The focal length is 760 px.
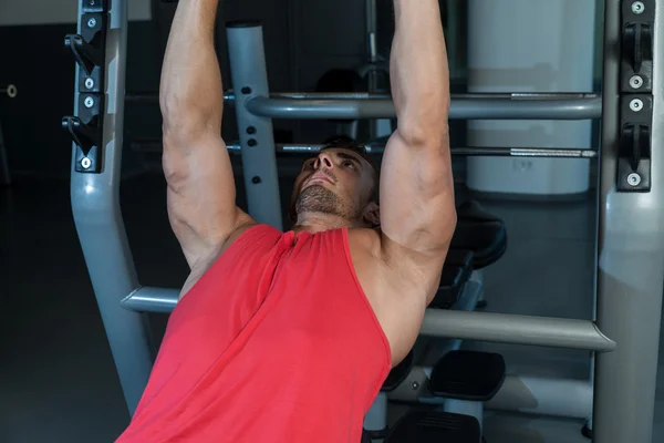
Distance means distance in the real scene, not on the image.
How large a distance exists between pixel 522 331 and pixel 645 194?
1.06 ft

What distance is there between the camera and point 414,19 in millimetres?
1355

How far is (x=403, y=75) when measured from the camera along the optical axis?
1.38m

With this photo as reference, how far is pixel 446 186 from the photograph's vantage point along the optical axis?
1.42m

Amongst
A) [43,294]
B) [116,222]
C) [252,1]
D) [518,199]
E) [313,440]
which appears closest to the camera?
[313,440]

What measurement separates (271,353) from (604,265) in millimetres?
614

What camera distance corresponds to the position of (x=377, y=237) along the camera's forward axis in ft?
4.99

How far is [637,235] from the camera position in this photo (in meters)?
1.33

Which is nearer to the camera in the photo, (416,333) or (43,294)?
(416,333)

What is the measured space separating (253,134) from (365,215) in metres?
0.48

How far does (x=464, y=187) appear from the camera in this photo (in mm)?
5176

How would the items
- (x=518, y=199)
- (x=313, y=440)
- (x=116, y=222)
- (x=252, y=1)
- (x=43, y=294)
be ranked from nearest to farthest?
(x=313, y=440) → (x=116, y=222) → (x=43, y=294) → (x=518, y=199) → (x=252, y=1)

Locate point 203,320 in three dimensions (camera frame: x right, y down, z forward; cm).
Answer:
(-24, 18, 140)

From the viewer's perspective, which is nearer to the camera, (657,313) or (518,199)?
(657,313)

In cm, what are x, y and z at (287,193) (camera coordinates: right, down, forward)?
(-31, -19, 527)

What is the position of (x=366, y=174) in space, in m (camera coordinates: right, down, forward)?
(0.08, -0.11, 1.77)

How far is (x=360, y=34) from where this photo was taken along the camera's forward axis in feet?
18.8

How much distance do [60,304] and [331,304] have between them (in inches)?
91.7

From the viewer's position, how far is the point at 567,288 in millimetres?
3285

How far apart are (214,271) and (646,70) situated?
0.87 m

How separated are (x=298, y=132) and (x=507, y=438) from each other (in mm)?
4118

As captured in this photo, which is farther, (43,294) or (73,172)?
(43,294)

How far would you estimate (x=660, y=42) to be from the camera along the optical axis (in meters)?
1.29
